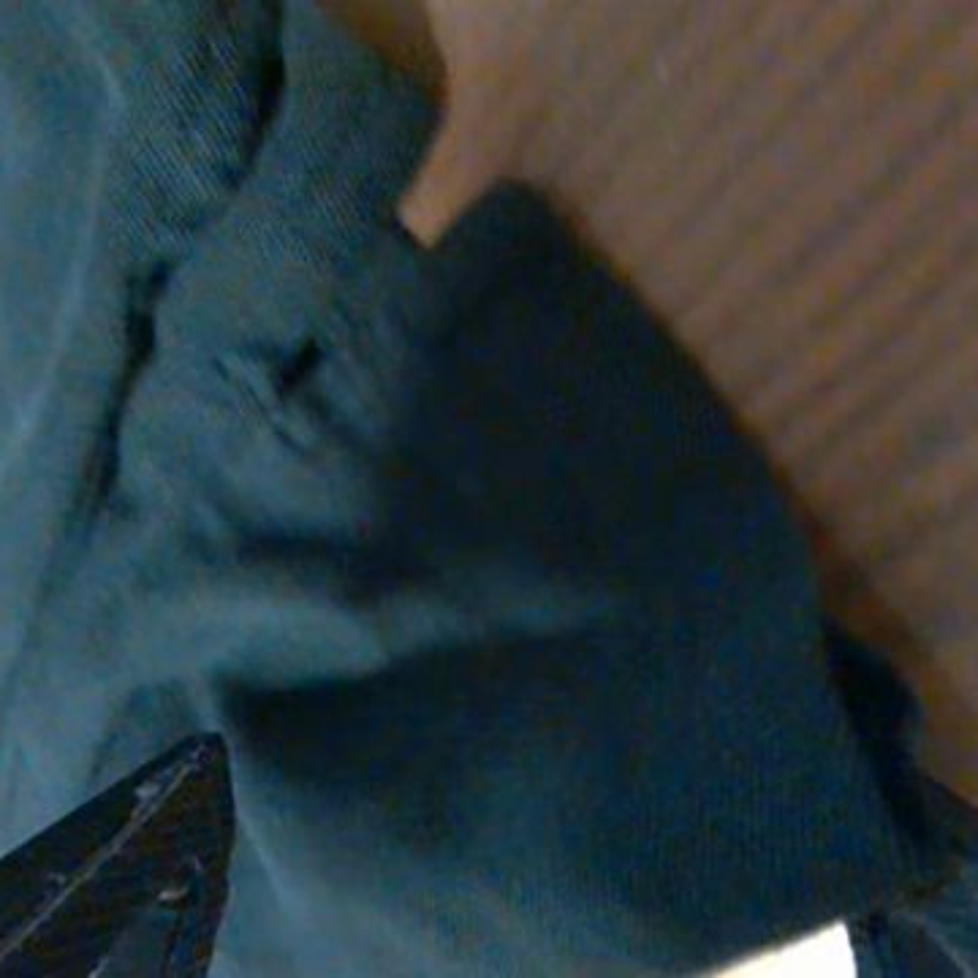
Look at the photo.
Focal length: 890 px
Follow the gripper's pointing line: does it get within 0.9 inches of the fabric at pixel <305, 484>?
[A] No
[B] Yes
A
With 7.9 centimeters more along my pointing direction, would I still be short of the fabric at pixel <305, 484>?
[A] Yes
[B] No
B
